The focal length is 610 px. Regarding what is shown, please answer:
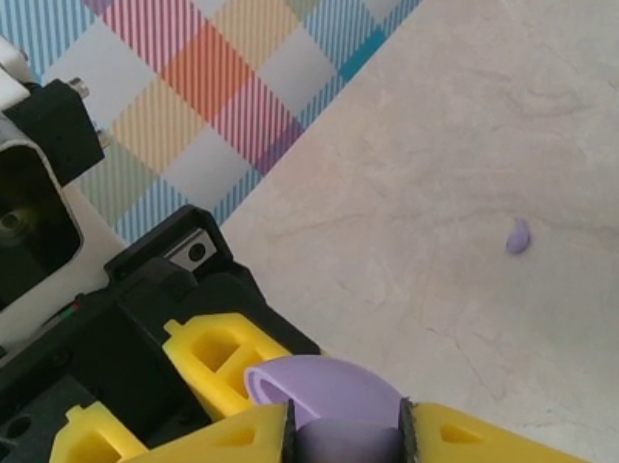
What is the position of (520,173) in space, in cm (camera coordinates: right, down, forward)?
(18.1, -5.0, 51.0)

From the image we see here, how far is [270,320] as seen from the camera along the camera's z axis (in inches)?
6.04

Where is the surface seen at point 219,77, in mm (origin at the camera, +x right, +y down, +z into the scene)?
(-108, -188, 739)

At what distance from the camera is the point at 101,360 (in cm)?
16.3

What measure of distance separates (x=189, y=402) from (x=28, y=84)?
0.094 meters

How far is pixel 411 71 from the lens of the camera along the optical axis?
0.690 metres

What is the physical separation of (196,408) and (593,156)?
1.355 feet

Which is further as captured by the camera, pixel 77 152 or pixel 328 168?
pixel 328 168

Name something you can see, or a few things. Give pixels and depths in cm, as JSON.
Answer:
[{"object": "earbud", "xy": [349, 462], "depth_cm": 8.9}, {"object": "case lid", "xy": [315, 385], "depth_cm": 11.3}]

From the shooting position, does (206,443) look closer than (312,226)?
Yes

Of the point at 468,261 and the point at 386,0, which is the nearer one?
the point at 468,261

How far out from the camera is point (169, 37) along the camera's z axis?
68.9 cm

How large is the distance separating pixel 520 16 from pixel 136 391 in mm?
603

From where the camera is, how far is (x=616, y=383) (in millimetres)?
371

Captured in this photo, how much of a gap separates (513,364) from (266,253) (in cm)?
31.2

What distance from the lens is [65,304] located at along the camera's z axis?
0.571 feet

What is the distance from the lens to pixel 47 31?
627 millimetres

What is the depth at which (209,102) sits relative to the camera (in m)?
0.744
